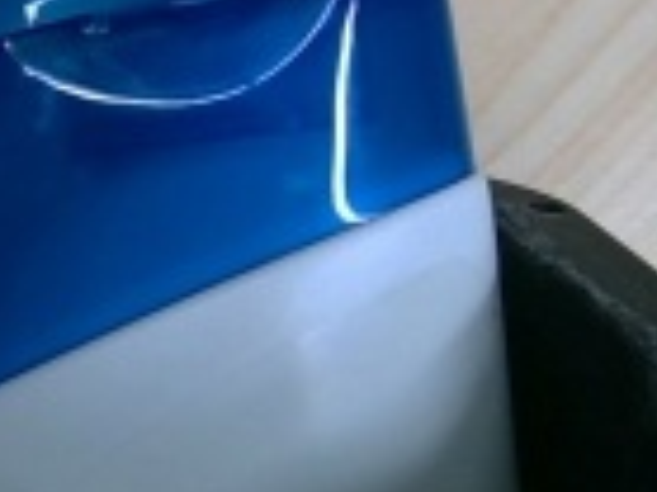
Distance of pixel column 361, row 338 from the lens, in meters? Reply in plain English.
Depth: 0.081 meters.

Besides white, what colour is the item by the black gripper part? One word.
Blue

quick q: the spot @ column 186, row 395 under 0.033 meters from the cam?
no

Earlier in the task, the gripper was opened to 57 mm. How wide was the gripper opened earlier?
57 mm

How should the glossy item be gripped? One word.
Gently

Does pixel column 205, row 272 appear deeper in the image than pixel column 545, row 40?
no

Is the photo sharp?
No, it's blurry

